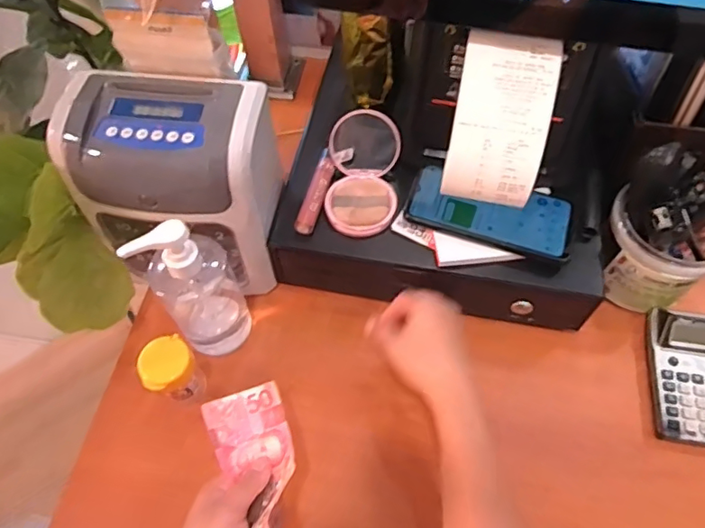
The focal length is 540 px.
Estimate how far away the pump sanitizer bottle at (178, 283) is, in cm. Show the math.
Opposite edges: (150, 230), (242, 344)
True size parallel to the image plane: about 14.0 cm
Apparent size = sqrt((242 - 150)^2 + (344 - 230)^2) = 146 px
Distance = focal length * true size / apparent size = 540 * 14.0 / 146 = 51.8 cm
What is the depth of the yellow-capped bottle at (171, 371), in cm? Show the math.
Opposite edges: (137, 373), (202, 373)
True size parallel to the image plane: about 6.4 cm
Apparent size = 202 - 137 = 65 px
Distance = focal length * true size / apparent size = 540 * 6.4 / 65 = 53.2 cm
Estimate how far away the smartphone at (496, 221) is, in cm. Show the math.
Opposite edges: (411, 194), (568, 235)
True size parallel to the image plane: about 16.1 cm
Apparent size = sqrt((568 - 411)^2 + (235 - 194)^2) = 162 px
Distance = focal length * true size / apparent size = 540 * 16.1 / 162 = 53.7 cm
